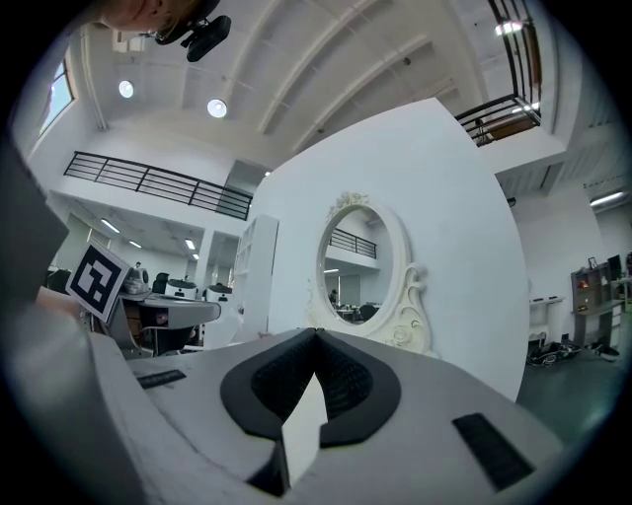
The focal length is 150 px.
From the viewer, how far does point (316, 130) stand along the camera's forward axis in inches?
159.60

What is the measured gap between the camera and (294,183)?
4.989ft

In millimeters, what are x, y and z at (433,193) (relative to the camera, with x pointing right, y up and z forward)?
(436, 217, 455)

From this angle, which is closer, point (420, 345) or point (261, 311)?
point (420, 345)

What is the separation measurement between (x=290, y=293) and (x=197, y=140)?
5650 mm

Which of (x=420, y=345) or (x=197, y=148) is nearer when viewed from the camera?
(x=420, y=345)

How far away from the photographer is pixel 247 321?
1247 millimetres

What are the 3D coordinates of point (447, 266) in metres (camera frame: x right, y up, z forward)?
(0.419, -0.049, 0.384)

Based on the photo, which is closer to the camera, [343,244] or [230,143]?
[343,244]

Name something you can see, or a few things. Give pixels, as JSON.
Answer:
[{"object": "mirror", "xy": [355, 265]}]

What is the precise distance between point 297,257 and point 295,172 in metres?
1.092

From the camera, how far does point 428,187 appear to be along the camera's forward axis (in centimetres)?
47.3

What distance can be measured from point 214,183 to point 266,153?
6.995ft

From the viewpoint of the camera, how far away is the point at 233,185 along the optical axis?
4.198m

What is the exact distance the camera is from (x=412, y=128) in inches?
21.55

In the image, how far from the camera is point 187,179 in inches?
114.80

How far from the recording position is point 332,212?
813 millimetres

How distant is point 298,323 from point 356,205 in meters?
0.795
